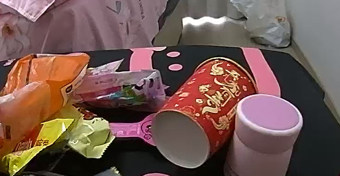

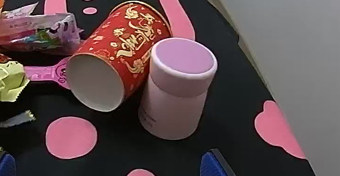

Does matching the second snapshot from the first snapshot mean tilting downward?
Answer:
Yes
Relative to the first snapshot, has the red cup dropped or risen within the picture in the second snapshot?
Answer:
Risen
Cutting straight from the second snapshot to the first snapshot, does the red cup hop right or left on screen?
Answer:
Right
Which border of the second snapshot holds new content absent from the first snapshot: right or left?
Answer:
Right
